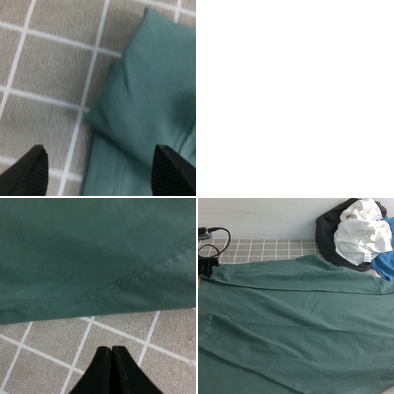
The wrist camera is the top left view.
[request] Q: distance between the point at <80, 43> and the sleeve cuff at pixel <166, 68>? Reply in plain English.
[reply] The estimated distance from the sleeve cuff at pixel <166, 68> to the point at <80, 43> is 5.8 cm.
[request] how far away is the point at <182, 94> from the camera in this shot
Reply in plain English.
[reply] Along the camera's viewing axis, the point at <182, 94> is 15.5 cm out.
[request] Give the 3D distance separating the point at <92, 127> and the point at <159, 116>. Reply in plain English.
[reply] The 3D distance between the point at <92, 127> and the point at <159, 116> comes to 4.1 cm.
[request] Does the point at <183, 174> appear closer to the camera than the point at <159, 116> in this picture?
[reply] yep
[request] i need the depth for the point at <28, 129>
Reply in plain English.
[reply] The estimated depth of the point at <28, 129> from the camera is 15.0 cm.
